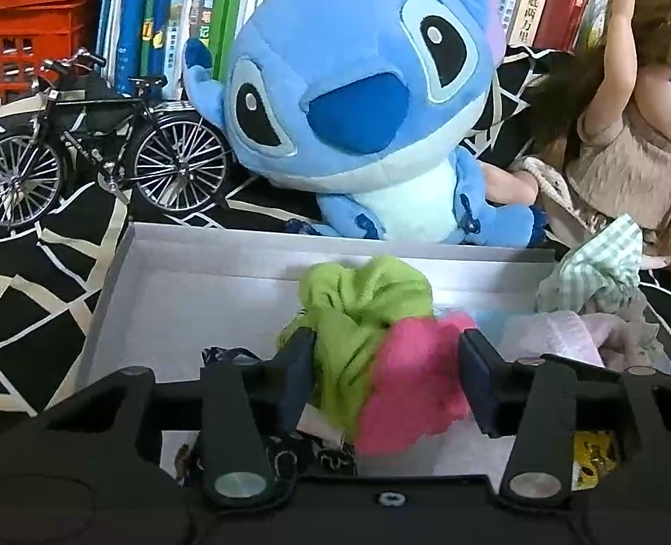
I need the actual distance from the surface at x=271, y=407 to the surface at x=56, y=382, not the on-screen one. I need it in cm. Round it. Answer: Roughly 16 centimetres.
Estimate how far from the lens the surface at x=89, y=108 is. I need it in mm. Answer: Roughly 274 millimetres.
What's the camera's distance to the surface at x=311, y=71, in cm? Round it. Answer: That's 21 centimetres.
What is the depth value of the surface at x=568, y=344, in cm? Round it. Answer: 19 centimetres.
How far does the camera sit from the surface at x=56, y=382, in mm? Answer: The camera is 204 millimetres from the surface at x=56, y=382.
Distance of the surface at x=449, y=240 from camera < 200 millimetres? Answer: no
